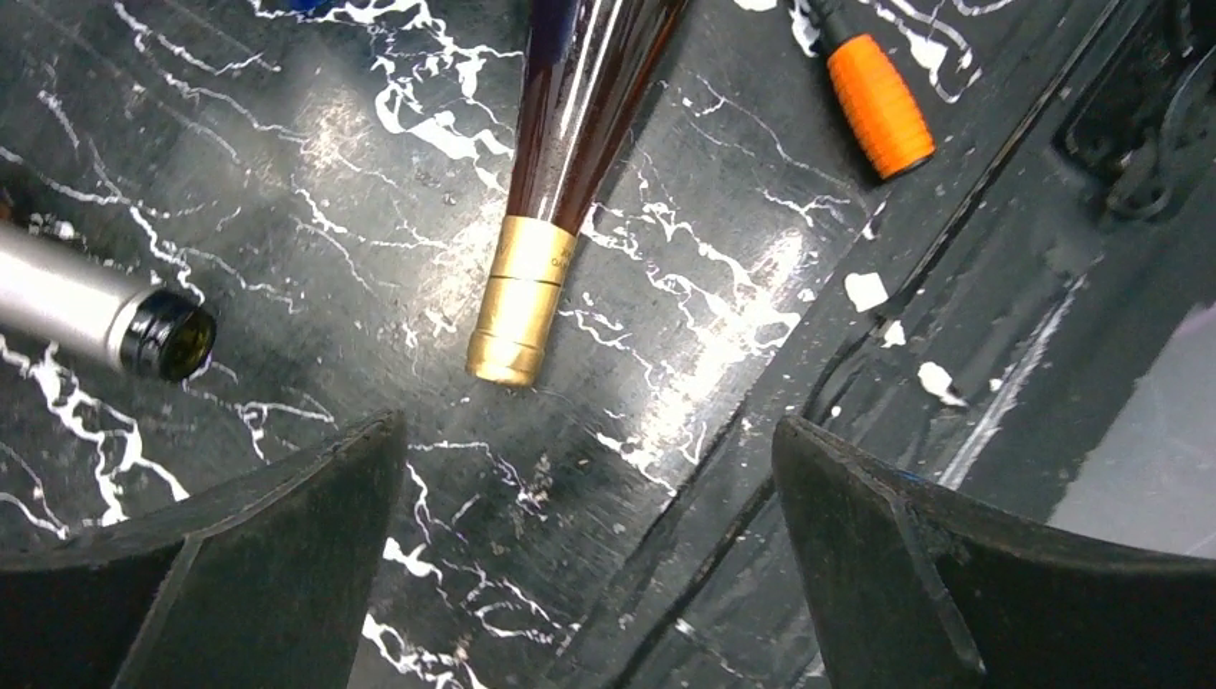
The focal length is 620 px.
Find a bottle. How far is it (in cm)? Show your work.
Pixel: (119, 322)
Endpoints: (76, 354), (111, 270)
Apparent size = sqrt((111 - 76)**2 + (354 - 270)**2) = 91 px
Real size ~ 2.7 cm
Distance = focal length * real size / apparent size = 620 * 2.7 / 91 = 18.4 cm
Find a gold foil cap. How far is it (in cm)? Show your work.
Pixel: (534, 251)
Endpoints: (497, 383), (543, 221)
Apparent size = sqrt((543 - 497)**2 + (383 - 221)**2) = 168 px
Real size ~ 6.4 cm
Distance = focal length * real size / apparent size = 620 * 6.4 / 168 = 23.6 cm
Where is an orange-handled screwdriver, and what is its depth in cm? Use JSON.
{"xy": [879, 106], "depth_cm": 27.3}
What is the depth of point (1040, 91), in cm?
30.8
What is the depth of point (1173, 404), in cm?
30.5
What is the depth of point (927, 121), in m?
0.300
